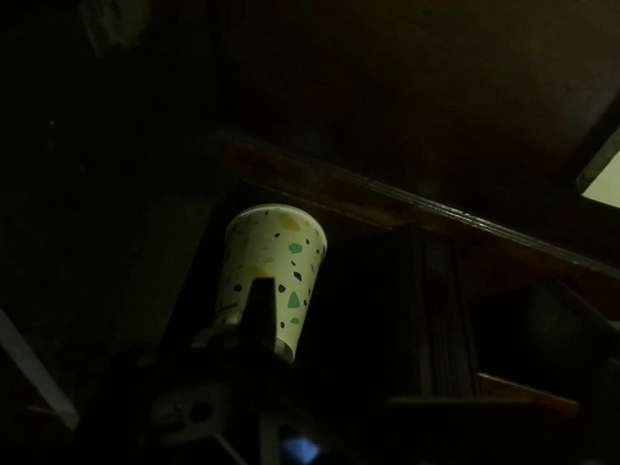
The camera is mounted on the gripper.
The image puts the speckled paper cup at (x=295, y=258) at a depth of 35.0 cm.
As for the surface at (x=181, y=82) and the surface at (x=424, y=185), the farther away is the surface at (x=424, y=185).
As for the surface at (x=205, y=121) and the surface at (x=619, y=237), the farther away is the surface at (x=619, y=237).
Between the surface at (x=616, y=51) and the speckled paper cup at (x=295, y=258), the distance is 24.1 cm.
